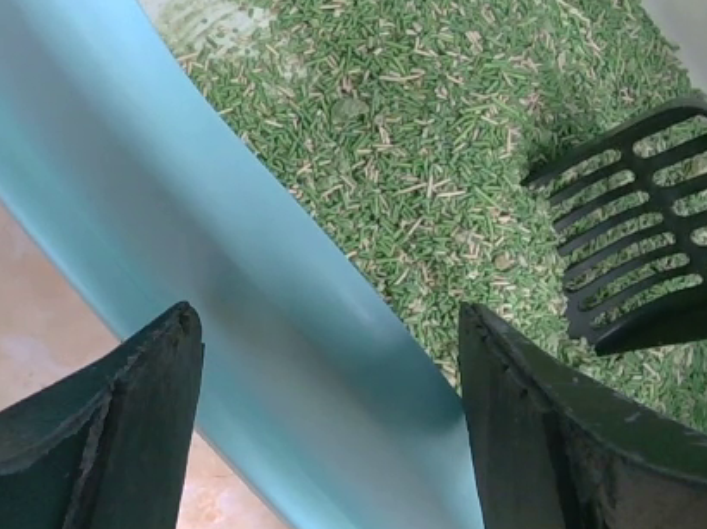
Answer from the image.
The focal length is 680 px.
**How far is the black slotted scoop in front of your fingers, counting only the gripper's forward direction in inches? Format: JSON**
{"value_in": 3.9}

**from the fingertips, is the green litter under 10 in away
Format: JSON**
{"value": true}

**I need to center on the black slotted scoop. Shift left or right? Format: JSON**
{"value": "right"}

